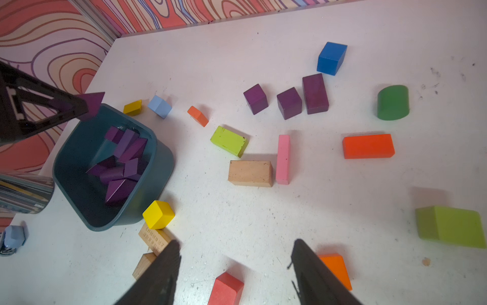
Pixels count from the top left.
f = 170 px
<question>Straight-line distance, gripper fingertips to the pink slab seen at column 283, row 158? (Unit: centimetres) Format: JSON</question>
<answer>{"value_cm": 16.1}</answer>
<question>Which is closer to your fingertips, the yellow cube seen at column 157, row 214 or the wooden block seen at column 250, row 172? Format: JSON</question>
<answer>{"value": "wooden block"}</answer>
